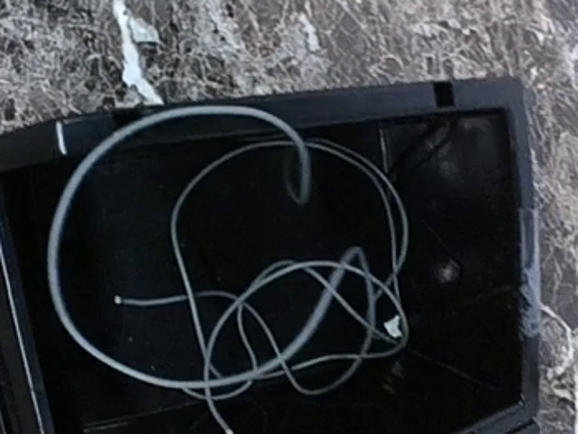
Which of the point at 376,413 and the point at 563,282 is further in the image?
the point at 563,282

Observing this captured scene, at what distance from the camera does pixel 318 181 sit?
0.225 m

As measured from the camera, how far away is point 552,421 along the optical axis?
0.301 m

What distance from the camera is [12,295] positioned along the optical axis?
0.148m

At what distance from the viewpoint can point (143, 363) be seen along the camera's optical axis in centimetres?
20.4

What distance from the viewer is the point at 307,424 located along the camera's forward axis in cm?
19.5

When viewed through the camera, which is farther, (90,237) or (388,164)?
(388,164)

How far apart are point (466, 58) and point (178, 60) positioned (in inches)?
5.41

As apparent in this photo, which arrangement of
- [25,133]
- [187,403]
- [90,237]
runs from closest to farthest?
[25,133], [90,237], [187,403]

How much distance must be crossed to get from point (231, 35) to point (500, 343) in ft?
0.499

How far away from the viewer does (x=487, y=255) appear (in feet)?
0.617

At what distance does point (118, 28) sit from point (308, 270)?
0.119m

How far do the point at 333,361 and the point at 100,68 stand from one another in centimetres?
14.9

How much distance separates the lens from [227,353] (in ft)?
0.711

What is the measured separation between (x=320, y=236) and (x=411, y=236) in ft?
0.124

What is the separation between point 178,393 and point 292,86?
0.129 metres

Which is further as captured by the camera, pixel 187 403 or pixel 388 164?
pixel 388 164

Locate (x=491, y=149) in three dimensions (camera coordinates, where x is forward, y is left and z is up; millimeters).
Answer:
(178, -67, 21)

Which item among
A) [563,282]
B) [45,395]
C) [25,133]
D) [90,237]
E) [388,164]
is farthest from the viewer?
[563,282]

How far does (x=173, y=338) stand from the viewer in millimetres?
208

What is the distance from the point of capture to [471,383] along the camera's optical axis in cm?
20.0

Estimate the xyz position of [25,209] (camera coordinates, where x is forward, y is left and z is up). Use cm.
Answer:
(15.8, 7.9, 0.2)

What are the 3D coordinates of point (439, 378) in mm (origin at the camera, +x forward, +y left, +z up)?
(209, -59, -62)
